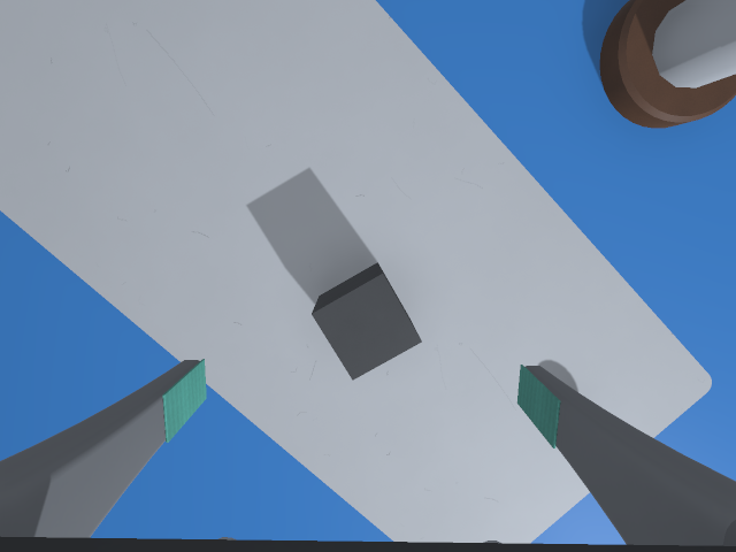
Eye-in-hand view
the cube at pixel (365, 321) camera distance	0.226 m
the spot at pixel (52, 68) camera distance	0.241 m
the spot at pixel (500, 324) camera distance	0.280 m
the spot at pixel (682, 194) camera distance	0.269 m
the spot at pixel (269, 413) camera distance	0.286 m
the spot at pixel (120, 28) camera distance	0.238 m
